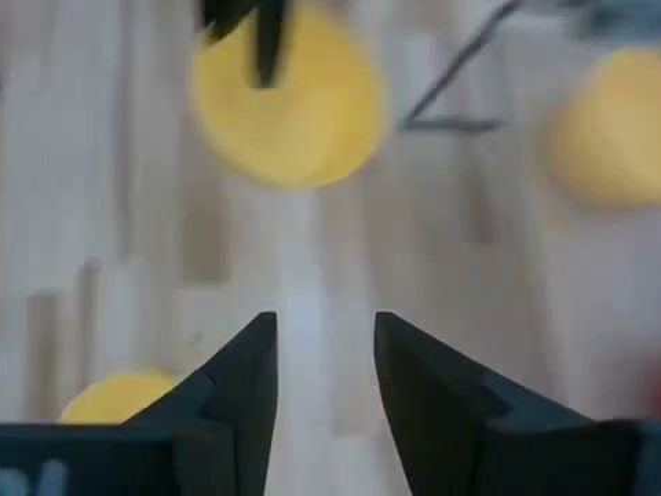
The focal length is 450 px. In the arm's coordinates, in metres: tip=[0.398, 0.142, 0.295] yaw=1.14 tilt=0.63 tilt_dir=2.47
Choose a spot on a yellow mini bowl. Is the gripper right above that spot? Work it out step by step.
Yellow mini bowl: pixel (292, 132)
Where the gripper would land: (237, 354)
Offset right in the picture ≈ 0.015 m
Offset up in the picture ≈ 0.121 m
Picture right, in the arm's axes = (cos(yaw), sin(yaw)) = (cos(1.14), sin(1.14)) = (0.418, 0.909)
Picture up, in the arm's axes = (-sin(yaw), cos(yaw)) = (-0.909, 0.418)
Move = offset right × picture right + offset up × picture up = 0.015 × (0.418, 0.909) + 0.121 × (-0.909, 0.418) = (-0.104, 0.064) m
Target = tip + move = (0.398, 0.142) + (-0.104, 0.064) = (0.294, 0.206) m
Length of the move = √((-0.104)² + 0.064²) = 0.122 m
Lined up (within 0.02 m)? 0.122 ≥ 0.02, so no
